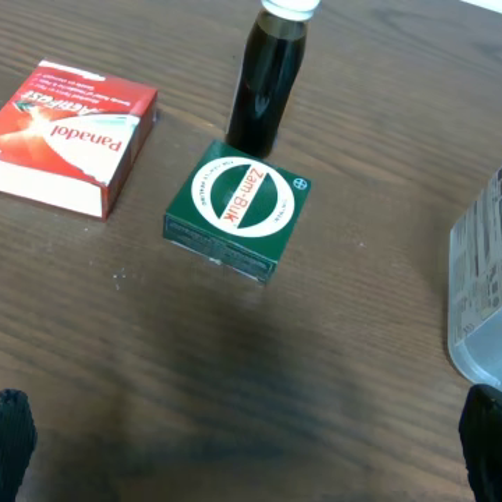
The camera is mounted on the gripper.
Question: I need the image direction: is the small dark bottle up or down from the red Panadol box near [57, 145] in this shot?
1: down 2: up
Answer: 2: up

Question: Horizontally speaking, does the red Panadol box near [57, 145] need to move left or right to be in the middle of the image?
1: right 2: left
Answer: 1: right

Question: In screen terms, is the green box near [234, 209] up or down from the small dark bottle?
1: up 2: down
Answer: 2: down

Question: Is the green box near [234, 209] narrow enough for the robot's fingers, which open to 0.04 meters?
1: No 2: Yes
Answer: 1: No

